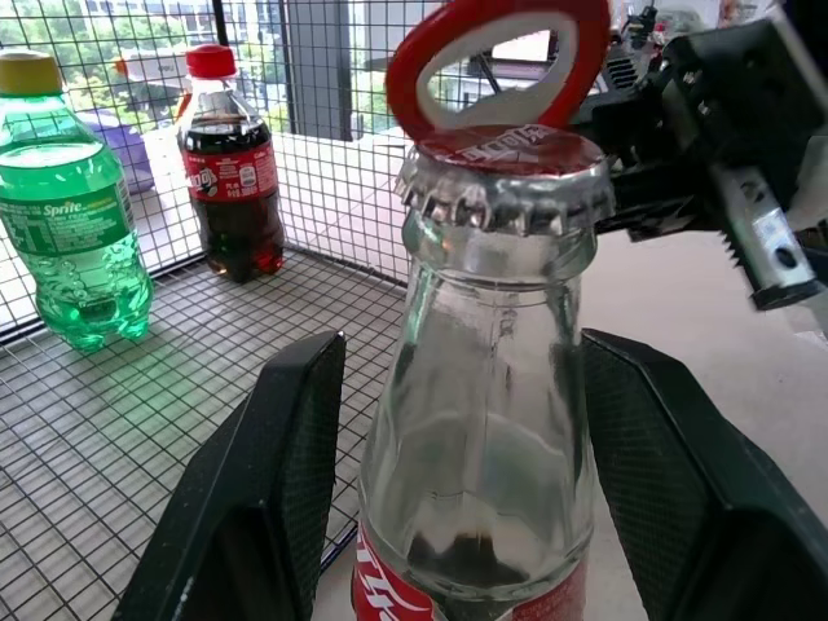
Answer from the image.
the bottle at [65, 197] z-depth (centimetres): 25.0
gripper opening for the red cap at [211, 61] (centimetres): 2.8
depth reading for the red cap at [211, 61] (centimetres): 31.3
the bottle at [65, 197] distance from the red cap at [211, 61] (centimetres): 12.6
